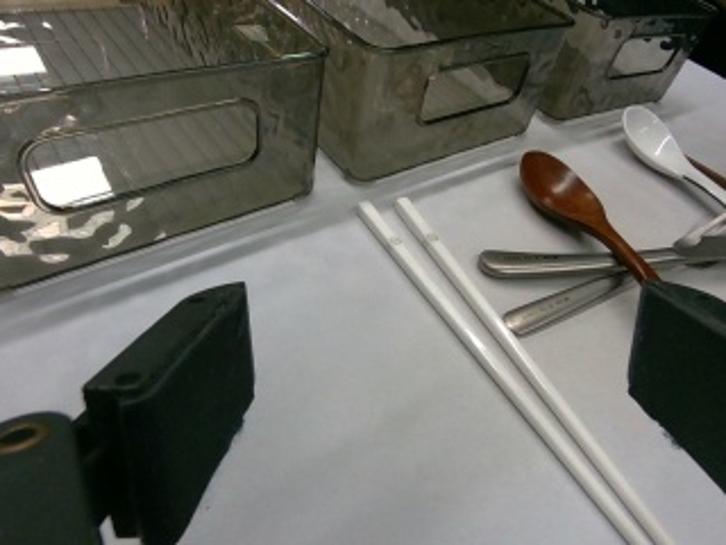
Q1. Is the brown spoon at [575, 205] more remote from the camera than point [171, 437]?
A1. Yes.

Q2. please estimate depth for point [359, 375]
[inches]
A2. I'd say 7.5in.

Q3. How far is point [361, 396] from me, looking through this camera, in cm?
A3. Depth: 18.6cm.

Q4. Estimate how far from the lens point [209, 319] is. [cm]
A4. 8.0cm, roughly.

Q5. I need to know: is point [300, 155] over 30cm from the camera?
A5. No.

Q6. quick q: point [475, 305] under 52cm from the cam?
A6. Yes.

